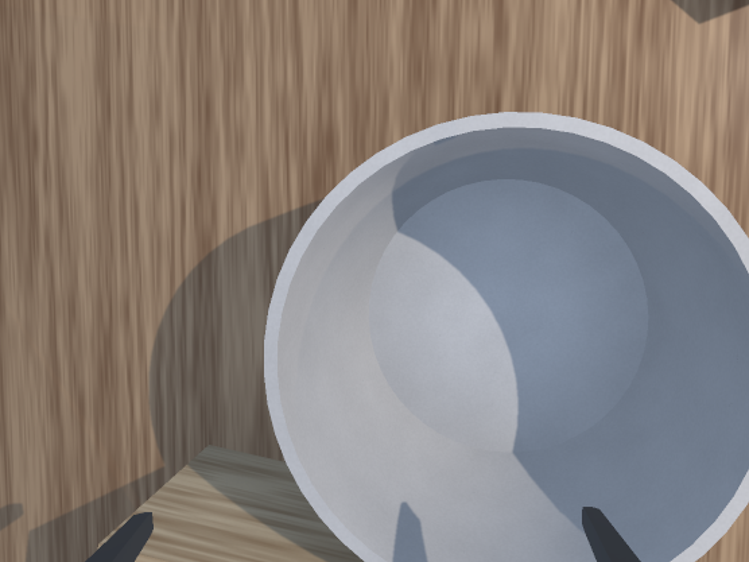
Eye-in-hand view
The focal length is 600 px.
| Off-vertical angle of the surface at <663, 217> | 8 degrees |
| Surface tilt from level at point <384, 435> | 75 degrees |
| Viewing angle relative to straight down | 14 degrees |
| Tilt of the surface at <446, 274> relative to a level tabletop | 0 degrees |
